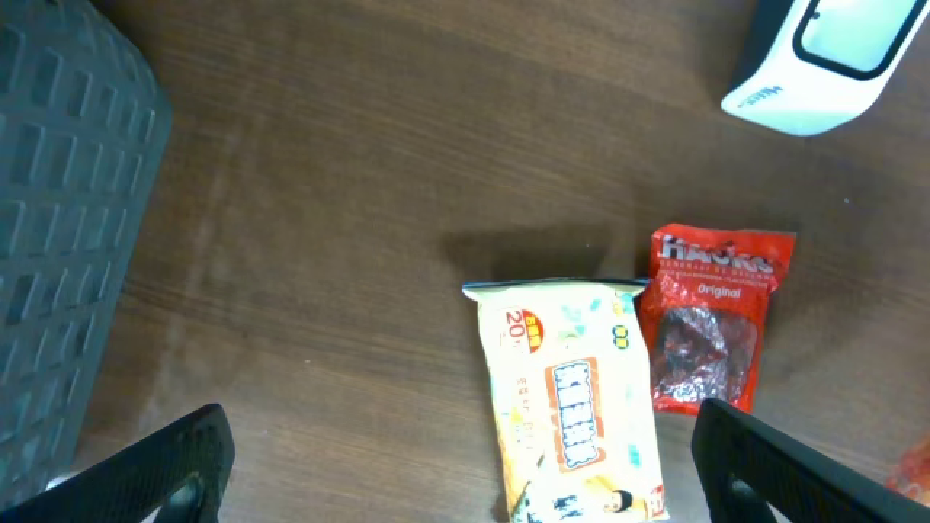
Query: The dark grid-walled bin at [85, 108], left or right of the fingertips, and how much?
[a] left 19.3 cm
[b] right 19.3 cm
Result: a
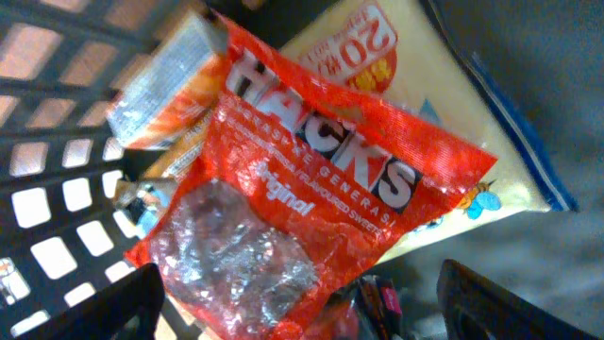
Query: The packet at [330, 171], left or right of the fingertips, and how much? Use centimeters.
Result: Right 1.2 cm
